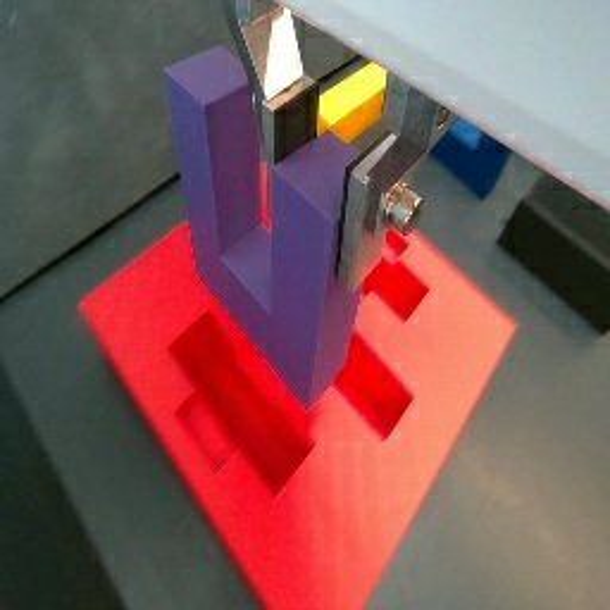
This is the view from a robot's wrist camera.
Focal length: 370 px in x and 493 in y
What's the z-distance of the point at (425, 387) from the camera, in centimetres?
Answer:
About 25.5 centimetres.
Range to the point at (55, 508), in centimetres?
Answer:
Roughly 23.2 centimetres.
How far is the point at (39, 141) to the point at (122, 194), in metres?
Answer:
I get 0.072 metres.
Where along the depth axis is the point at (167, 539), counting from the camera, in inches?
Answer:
I'd say 9.7 inches.
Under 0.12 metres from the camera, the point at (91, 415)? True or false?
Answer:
false
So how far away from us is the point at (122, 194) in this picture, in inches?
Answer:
I'd estimate 14.1 inches.
